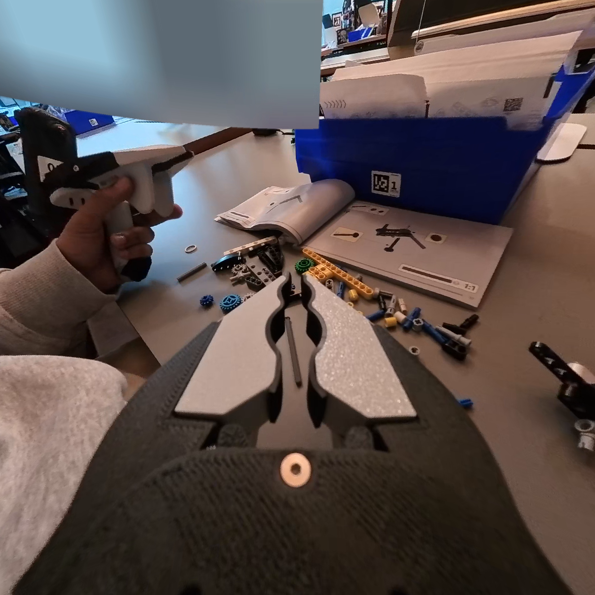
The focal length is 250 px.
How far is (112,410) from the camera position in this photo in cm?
14.6

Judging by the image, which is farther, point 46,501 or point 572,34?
point 572,34

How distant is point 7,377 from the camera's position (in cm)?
15.9

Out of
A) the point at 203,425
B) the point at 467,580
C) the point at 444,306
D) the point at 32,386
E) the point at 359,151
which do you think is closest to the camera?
the point at 467,580

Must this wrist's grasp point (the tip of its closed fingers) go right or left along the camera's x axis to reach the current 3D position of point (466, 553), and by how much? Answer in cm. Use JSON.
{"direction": "right", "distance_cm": 2.7}

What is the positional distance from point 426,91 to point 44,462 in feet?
1.232

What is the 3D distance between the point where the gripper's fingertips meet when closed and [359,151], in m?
0.247

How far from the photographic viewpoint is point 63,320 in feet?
0.857

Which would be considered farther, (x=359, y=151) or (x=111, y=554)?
(x=359, y=151)

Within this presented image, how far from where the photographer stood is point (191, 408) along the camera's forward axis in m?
0.065

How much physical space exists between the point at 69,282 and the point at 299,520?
31.4 centimetres

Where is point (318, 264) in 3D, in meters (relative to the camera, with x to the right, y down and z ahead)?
(0.022, -0.035, 0.268)

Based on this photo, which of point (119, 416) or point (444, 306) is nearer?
point (119, 416)

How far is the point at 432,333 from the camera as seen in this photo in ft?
0.620

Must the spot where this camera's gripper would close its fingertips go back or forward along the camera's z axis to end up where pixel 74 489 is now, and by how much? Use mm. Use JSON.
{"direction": "back", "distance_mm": 41}

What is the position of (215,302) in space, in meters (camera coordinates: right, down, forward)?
(-0.087, 0.005, 0.264)

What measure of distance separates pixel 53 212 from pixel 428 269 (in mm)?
406

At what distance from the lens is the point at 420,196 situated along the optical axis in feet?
0.991

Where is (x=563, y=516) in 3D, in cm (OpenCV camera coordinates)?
(12.3, 10.2, 11.6)

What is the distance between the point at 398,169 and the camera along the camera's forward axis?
29.7 centimetres

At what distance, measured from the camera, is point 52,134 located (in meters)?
0.274

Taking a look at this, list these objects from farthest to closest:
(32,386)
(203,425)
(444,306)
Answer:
(444,306) > (32,386) > (203,425)

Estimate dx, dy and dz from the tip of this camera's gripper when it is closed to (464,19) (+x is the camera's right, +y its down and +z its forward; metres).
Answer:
(0.214, -0.344, 0.169)

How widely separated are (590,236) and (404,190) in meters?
0.178

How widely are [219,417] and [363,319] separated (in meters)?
0.060

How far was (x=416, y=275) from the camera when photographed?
235 mm

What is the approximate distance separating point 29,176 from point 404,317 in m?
0.408
